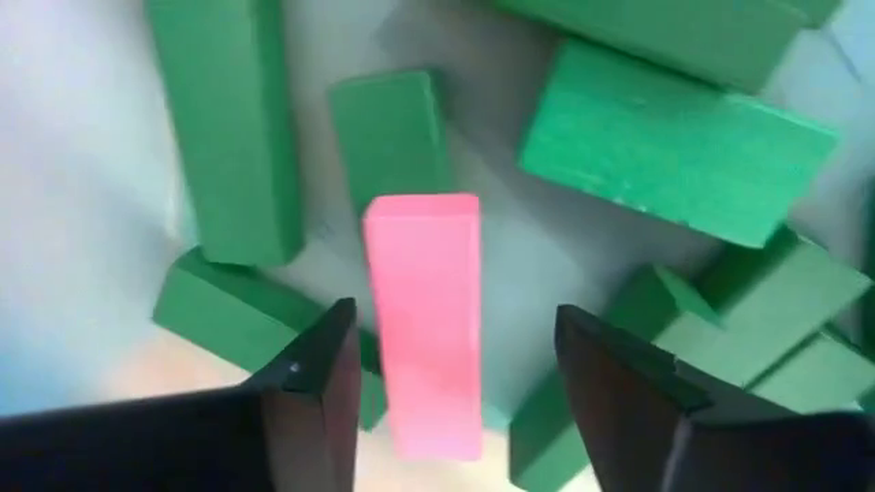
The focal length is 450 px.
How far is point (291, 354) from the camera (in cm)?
7.5
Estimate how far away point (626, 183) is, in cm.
10.7
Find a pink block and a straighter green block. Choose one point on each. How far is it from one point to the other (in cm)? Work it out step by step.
Pink block: pixel (420, 226), depth ≈ 9.3 cm
Straighter green block: pixel (779, 287), depth ≈ 11.1 cm
Gap in the image plane ≈ 9.1 cm
Depth gap = 11.1 − 9.3 = 1.8 cm
Total distance = √(gap in the image plane² + depth gap²) = √(9.1² + 1.8²) = 9.3 cm
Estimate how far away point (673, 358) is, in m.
0.07
